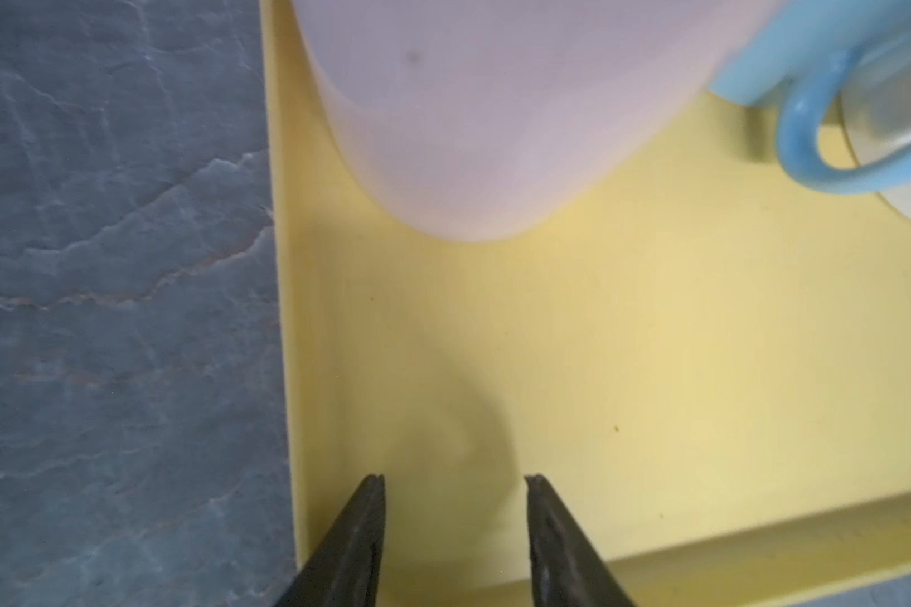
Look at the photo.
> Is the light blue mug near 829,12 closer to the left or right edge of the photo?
Right.
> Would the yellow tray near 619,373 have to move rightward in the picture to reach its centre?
No.
